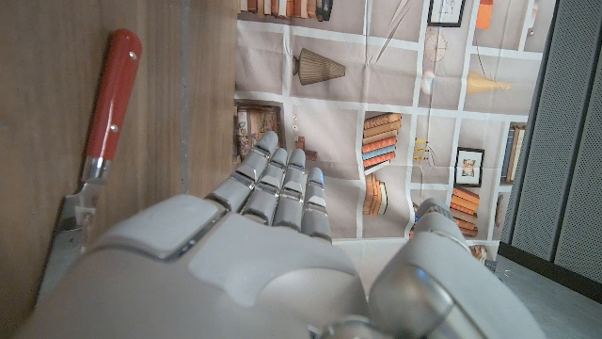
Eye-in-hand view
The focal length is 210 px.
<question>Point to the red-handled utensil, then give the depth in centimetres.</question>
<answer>(102,123), 13.6cm</answer>
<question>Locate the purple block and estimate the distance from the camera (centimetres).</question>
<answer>No purple block in view</answer>
